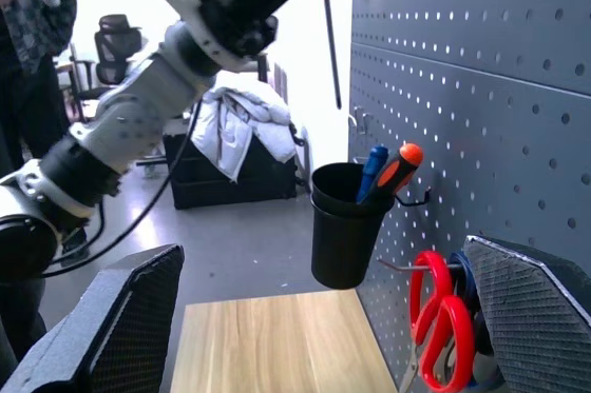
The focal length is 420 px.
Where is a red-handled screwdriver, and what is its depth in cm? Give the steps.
Position in the image: (397, 172)
Edges: (370, 201), (419, 148)
Apparent size = sqrt((419 - 370)**2 + (201 - 148)**2) = 72 px
Physical size ~ 6.4 cm
Depth = focal length * physical size / apparent size = 420 * 6.4 / 72 = 37.3 cm
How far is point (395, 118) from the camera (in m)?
0.456
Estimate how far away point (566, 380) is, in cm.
6.9
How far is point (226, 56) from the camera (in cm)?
30.7
